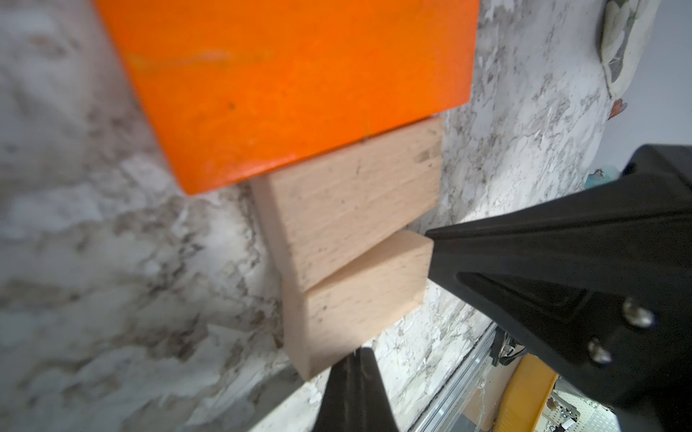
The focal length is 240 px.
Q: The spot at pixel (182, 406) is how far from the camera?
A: 63 mm.
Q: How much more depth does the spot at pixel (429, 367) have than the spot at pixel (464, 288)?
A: 85 mm.
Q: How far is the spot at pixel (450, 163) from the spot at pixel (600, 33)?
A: 249 mm.
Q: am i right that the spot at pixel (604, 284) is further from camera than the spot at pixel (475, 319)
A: No.
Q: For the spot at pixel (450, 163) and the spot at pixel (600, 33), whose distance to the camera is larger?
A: The spot at pixel (600, 33).
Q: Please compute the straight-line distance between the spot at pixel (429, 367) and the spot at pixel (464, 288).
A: 117 mm.
